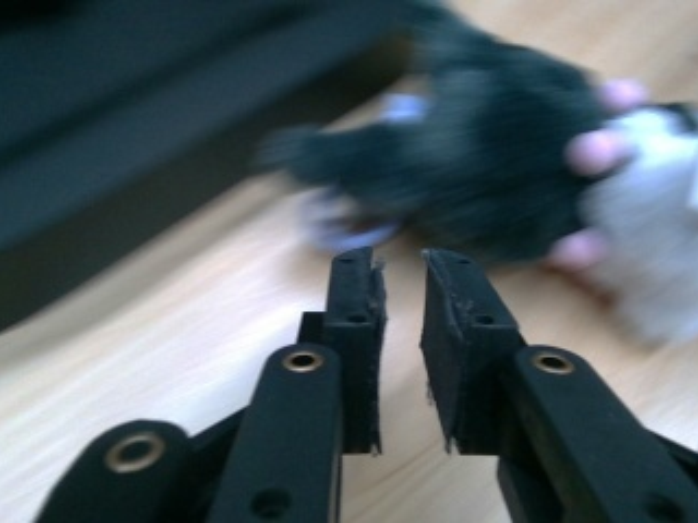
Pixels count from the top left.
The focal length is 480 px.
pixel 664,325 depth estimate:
14cm
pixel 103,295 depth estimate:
14cm
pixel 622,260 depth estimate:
13cm
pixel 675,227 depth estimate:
12cm
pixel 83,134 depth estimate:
17cm
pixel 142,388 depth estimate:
13cm
